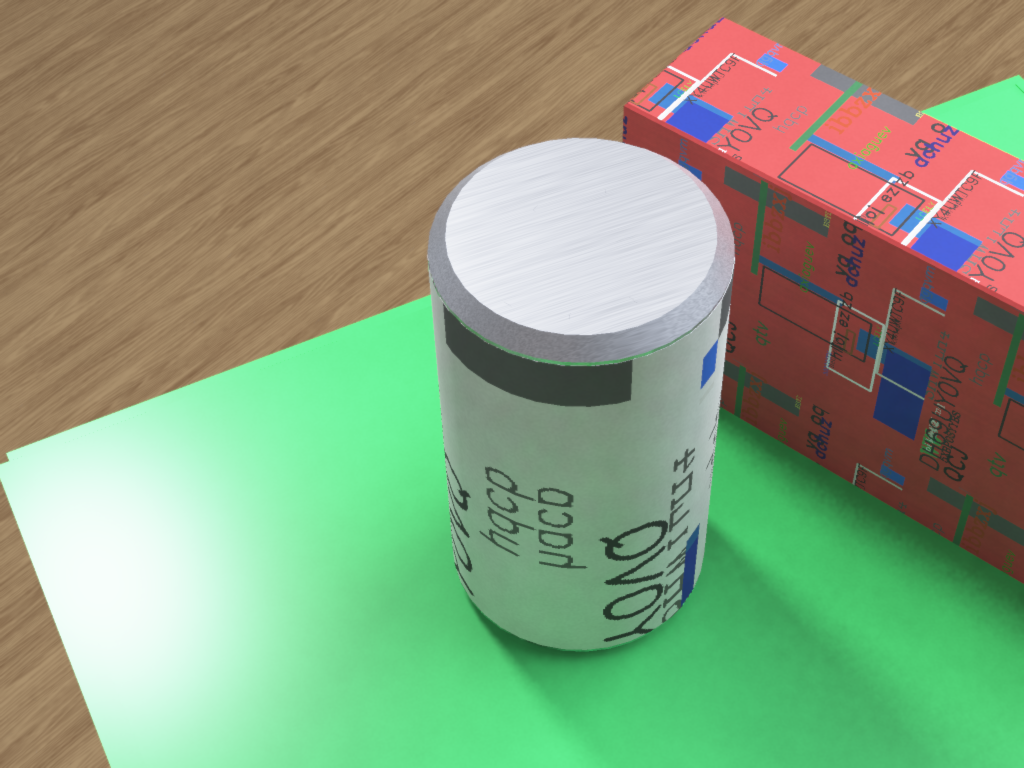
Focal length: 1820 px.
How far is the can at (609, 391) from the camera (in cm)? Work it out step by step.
Actual span ≈ 6.4 cm
Endpoints: (440, 406), (721, 382)
Span in the image = sqrt((721 - 440)^2 + (406 - 382)^2) = 282 px
Distance = focal length * actual span / span in the image = 1820 * 6.4 / 282 = 41.3 cm
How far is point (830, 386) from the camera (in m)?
0.474
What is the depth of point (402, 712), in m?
0.455
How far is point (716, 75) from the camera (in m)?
0.461
